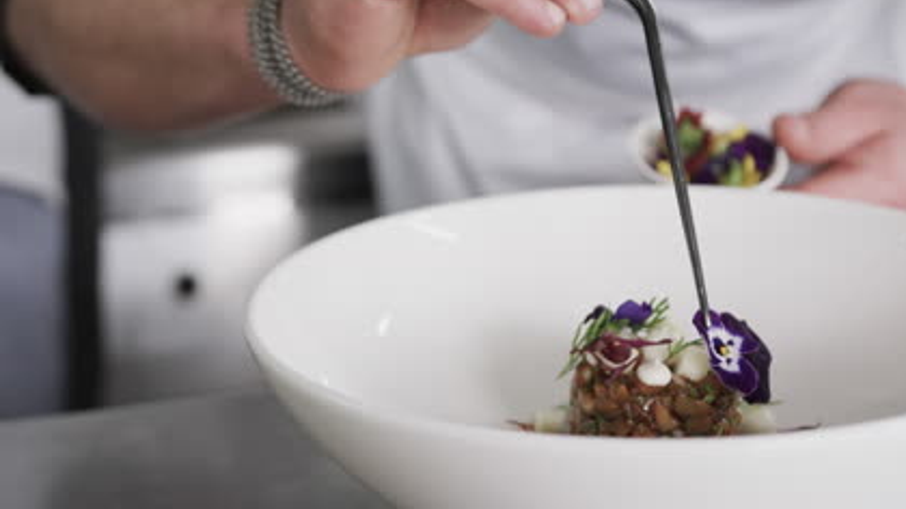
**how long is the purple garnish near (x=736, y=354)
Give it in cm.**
The physical length of the purple garnish near (x=736, y=354) comes to roughly 3.8cm.

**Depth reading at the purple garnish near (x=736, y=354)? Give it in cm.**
The image puts the purple garnish near (x=736, y=354) at a depth of 65.7cm.

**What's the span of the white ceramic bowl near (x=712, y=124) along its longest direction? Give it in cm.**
Taking its longest dimension, the white ceramic bowl near (x=712, y=124) measures about 7.0cm.

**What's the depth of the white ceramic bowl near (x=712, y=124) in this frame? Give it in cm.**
From the lens, the white ceramic bowl near (x=712, y=124) is about 87.7cm away.

